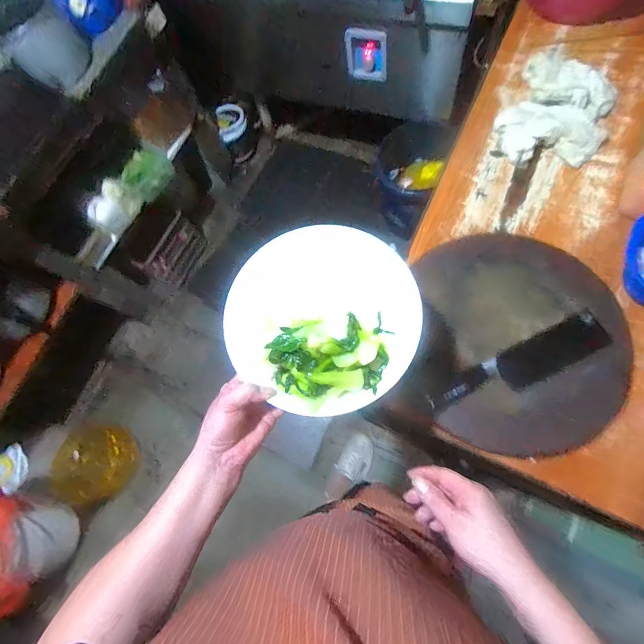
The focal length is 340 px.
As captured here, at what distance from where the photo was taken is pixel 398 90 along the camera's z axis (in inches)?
54.02

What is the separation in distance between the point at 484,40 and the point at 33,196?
1.453 m

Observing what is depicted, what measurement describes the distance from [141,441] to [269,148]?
160.5 cm

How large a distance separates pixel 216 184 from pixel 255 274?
1.582m

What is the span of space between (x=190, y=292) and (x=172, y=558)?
1.518m

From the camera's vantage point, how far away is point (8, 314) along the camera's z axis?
3.867 feet

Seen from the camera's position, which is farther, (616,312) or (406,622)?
(616,312)

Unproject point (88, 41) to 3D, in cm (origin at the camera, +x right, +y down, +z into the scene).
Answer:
(-71.9, -86.4, 105.7)

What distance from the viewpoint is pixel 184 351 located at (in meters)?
1.668

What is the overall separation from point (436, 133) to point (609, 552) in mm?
1599

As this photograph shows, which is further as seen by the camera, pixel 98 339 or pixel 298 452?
pixel 98 339

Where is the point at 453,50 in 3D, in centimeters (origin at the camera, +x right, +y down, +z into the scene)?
(40.0, -82.6, 104.5)

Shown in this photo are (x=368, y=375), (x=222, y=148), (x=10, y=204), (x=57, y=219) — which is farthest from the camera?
(x=222, y=148)

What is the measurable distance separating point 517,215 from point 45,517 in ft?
5.955

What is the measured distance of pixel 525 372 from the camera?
21.34 inches

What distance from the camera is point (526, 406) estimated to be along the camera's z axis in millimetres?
536

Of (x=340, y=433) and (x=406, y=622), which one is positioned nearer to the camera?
(x=406, y=622)

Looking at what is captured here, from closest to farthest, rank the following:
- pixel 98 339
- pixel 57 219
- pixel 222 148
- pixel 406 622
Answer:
pixel 406 622, pixel 57 219, pixel 98 339, pixel 222 148

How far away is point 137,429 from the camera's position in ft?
5.123

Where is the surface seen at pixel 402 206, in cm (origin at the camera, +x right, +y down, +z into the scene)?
(34.2, -48.8, 145.5)

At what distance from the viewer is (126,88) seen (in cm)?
119.5

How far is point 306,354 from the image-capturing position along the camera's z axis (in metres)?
0.409

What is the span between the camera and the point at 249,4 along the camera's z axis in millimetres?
1380
